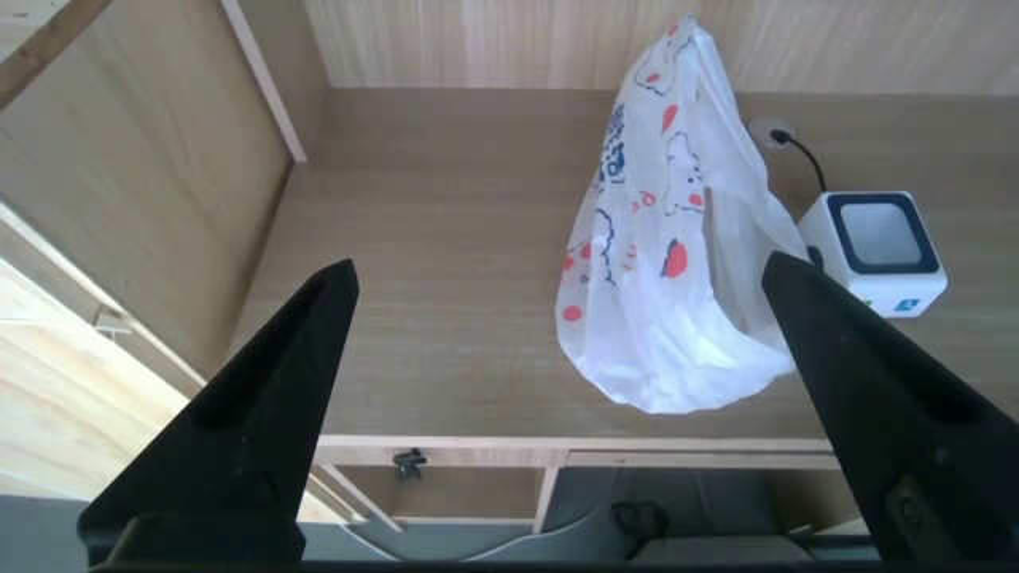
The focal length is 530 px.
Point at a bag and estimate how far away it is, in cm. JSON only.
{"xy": [677, 239], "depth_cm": 38.8}
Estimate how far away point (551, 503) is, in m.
1.100
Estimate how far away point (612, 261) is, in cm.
45.4
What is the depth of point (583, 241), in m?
0.511
